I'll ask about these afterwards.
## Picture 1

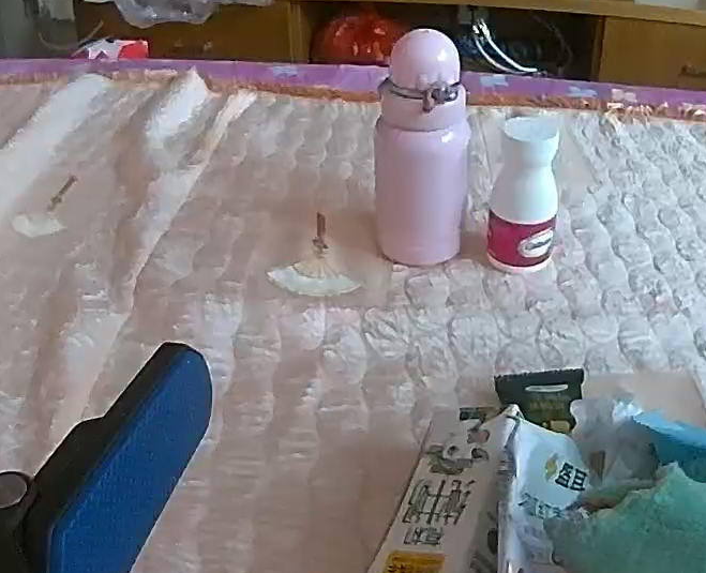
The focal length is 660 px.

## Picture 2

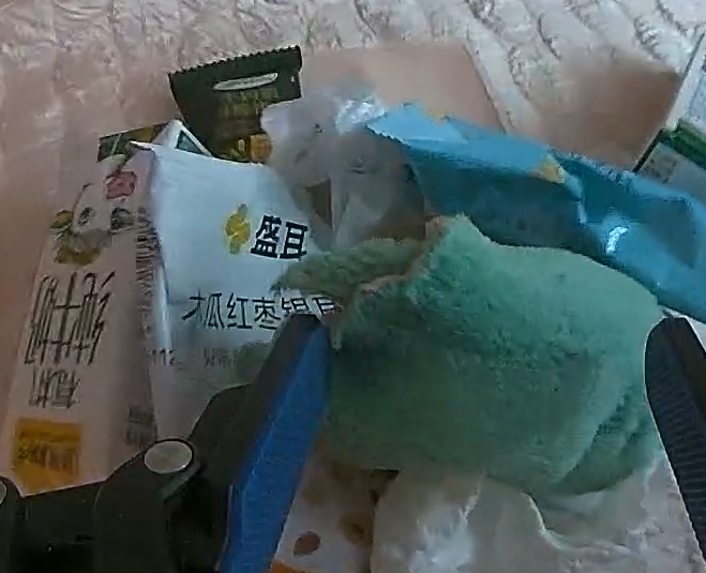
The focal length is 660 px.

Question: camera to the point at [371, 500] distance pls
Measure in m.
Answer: about 0.147m

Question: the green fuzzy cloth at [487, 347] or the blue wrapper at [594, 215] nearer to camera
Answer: the green fuzzy cloth

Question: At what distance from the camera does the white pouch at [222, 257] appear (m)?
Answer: about 0.154m

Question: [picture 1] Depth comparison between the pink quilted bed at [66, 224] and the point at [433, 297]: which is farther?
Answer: the pink quilted bed at [66, 224]

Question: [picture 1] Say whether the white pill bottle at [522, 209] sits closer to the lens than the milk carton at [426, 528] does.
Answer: no

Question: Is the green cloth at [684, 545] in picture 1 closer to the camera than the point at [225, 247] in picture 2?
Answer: no

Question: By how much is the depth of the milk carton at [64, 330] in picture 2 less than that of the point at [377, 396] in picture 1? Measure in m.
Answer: 0.226m

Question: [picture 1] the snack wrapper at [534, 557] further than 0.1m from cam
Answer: yes

